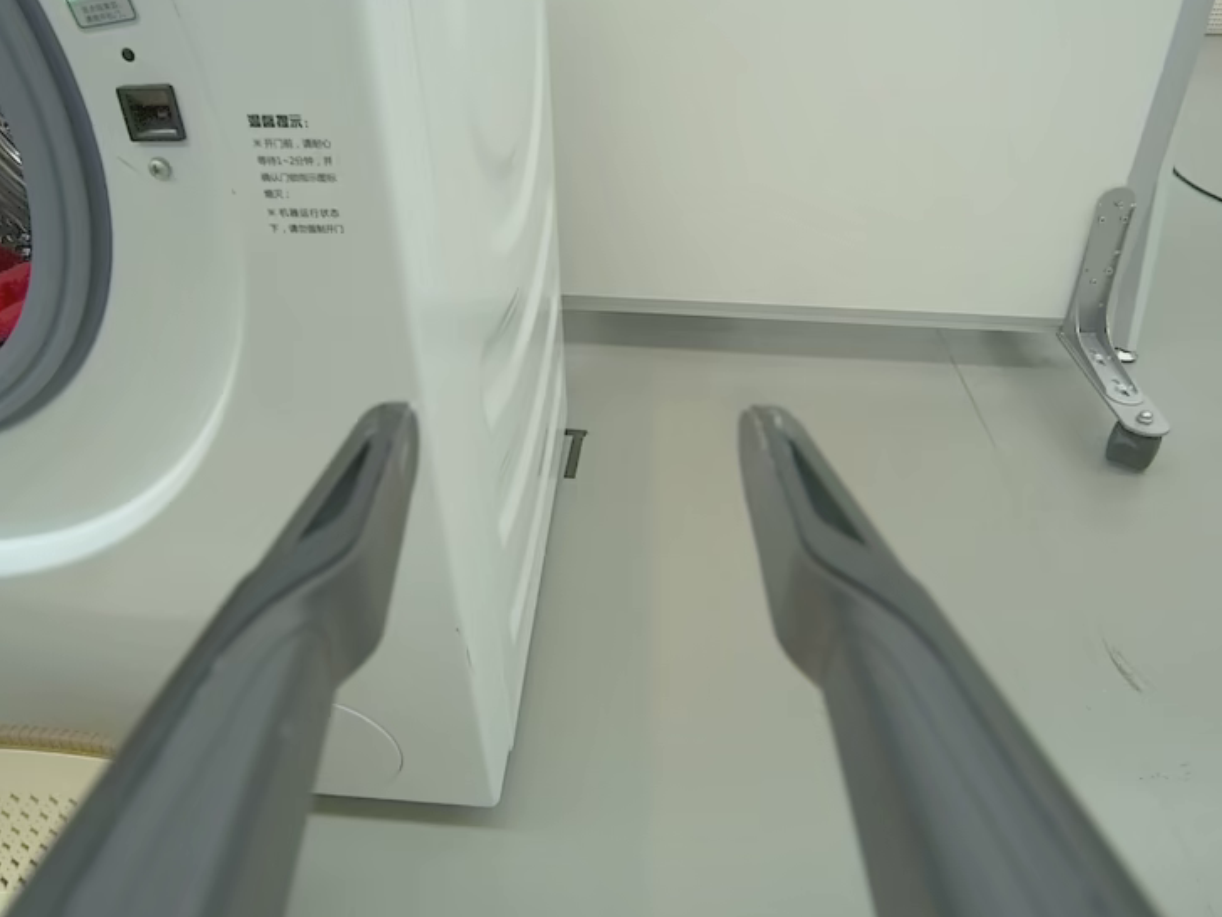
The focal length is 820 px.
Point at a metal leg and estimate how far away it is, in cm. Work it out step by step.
Position in the image: (1086, 335)
Edges: (1091, 225), (1126, 466)
Apparent size = sqrt((1126 - 1091)**2 + (466 - 225)**2) = 244 px
Actual size ~ 24.5 cm
Distance from the camera = focal length * actual size / apparent size = 820 * 24.5 / 244 = 82.3 cm
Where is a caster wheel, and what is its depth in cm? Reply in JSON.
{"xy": [1130, 449], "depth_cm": 76.2}
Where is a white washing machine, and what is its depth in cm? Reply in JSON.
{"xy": [94, 4], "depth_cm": 27.9}
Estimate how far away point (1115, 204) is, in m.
0.80
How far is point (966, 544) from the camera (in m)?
0.70
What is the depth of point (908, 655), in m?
0.07
